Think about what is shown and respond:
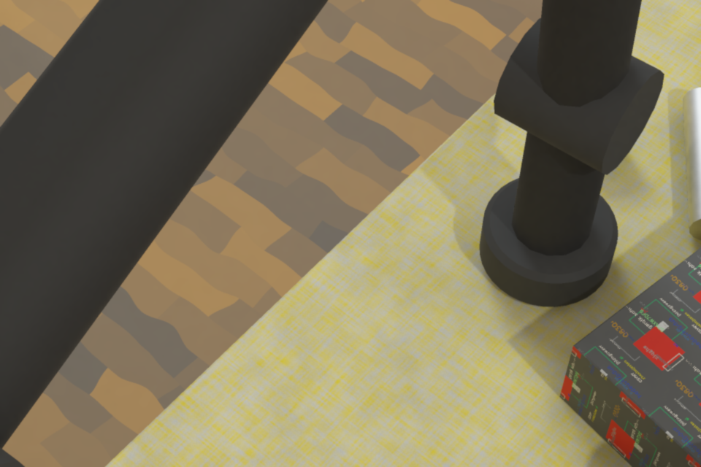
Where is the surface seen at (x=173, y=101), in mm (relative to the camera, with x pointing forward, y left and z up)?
(367, 45, 34)

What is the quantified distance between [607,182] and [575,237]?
0.102 metres

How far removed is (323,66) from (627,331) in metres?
1.498

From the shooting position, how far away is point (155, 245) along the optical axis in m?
2.071

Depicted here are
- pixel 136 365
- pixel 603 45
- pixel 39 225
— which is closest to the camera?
pixel 39 225

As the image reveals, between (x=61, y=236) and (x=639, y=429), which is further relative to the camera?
(x=639, y=429)

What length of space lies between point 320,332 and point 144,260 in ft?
3.921

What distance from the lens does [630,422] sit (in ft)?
2.665

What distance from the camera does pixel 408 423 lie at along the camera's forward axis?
85.7cm

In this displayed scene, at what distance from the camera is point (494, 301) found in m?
0.907

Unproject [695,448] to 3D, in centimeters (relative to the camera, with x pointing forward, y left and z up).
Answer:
(78.0, -18.8, -11.7)

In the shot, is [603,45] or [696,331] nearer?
[603,45]

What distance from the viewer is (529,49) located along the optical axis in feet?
2.553

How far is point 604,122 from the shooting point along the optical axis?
29.97 inches

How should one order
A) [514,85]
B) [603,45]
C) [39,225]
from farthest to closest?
1. [514,85]
2. [603,45]
3. [39,225]

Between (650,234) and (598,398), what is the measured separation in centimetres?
15.5

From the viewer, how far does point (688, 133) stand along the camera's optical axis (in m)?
0.962

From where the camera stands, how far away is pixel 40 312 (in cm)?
35.4

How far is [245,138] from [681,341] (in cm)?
142.6

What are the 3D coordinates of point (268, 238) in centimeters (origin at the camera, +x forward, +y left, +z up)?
(207.9, 11.9, -0.8)

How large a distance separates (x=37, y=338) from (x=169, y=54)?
0.080m

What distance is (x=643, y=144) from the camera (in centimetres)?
98.2
